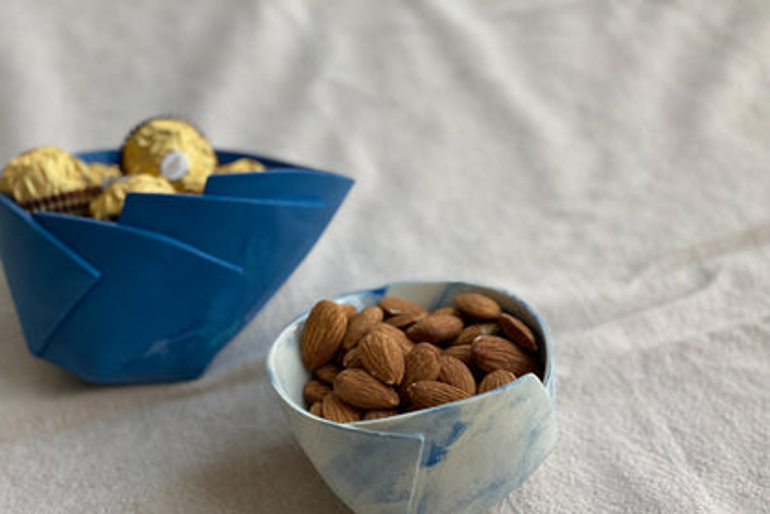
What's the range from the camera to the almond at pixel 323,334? 46.6 cm
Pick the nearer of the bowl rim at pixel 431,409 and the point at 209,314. The bowl rim at pixel 431,409
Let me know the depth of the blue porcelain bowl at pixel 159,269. 49.4 cm
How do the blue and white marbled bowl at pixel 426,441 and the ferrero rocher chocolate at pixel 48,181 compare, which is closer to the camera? The blue and white marbled bowl
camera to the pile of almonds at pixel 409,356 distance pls 45.2 cm
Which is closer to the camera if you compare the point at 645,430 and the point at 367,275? The point at 645,430
